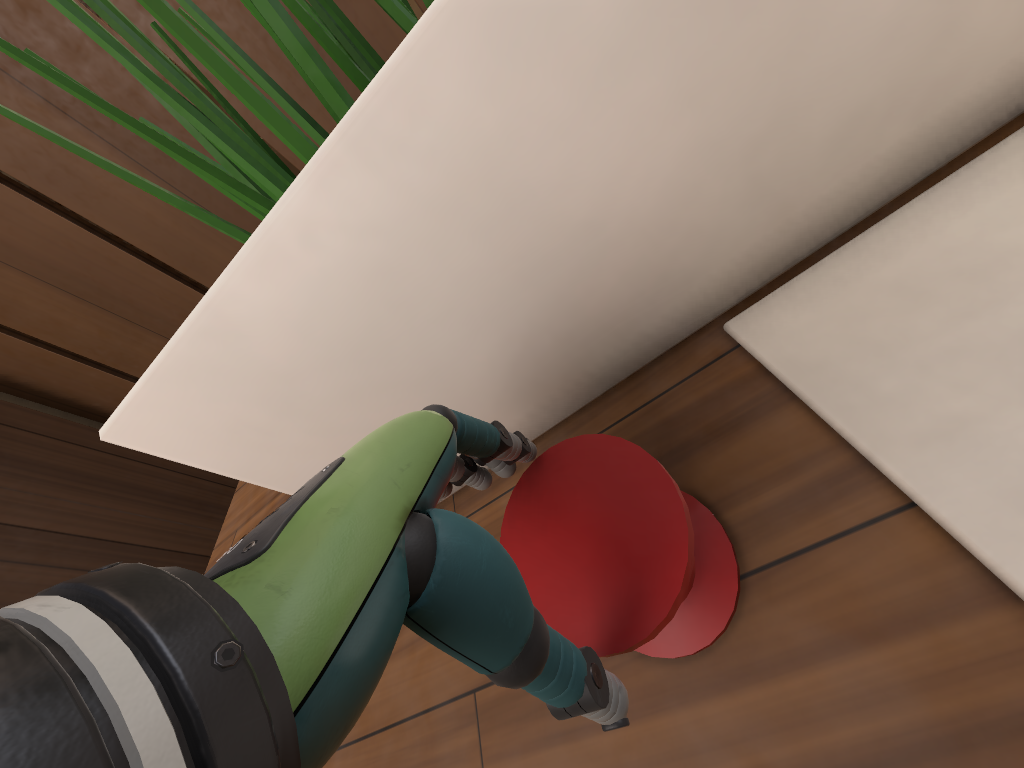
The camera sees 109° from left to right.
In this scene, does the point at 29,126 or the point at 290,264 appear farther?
the point at 29,126

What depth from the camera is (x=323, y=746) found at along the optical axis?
6.1 cm

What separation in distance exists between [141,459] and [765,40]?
242.6 centimetres

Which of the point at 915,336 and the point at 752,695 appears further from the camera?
the point at 915,336

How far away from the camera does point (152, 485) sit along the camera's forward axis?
1662mm

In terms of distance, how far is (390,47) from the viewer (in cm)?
110.3

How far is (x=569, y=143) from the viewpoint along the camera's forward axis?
185 millimetres

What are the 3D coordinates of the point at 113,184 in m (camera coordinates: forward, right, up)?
(1.180, -1.284, 0.643)

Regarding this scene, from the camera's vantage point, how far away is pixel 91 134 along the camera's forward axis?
1.093m

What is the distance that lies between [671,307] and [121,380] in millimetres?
2305

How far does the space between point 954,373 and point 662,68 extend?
0.690ft

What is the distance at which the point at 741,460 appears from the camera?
0.766ft

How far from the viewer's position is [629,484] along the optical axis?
0.173m

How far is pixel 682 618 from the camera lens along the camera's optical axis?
20.4 centimetres

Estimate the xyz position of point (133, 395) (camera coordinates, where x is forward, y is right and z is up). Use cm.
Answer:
(22.8, -23.6, -0.7)

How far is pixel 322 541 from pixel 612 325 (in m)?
0.239

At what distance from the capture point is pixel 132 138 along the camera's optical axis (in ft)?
3.665

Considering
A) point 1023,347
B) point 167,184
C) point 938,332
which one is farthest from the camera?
point 167,184

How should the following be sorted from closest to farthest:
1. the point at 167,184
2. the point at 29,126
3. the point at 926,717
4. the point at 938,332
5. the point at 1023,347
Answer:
1. the point at 926,717
2. the point at 1023,347
3. the point at 938,332
4. the point at 29,126
5. the point at 167,184

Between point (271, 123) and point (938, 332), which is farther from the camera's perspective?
point (271, 123)

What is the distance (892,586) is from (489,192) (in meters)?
0.272

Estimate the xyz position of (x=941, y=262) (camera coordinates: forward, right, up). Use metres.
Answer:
(0.212, 0.248, 0.070)

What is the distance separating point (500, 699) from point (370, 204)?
1.061ft
